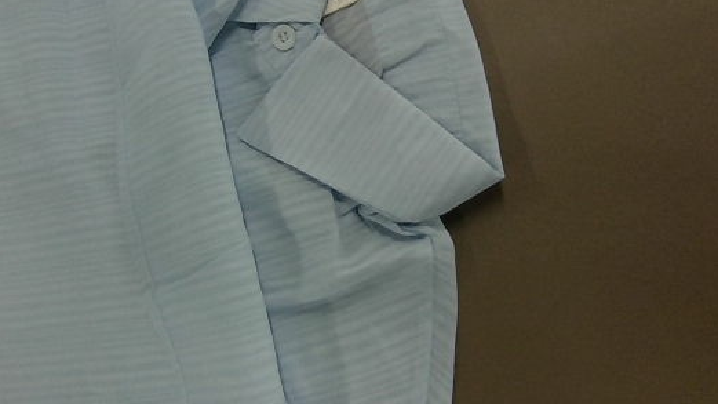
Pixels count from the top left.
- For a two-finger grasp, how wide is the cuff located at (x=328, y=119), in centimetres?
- 5.1 cm
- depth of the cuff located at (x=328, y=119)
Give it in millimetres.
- 294 mm
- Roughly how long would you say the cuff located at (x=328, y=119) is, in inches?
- 3.9 in
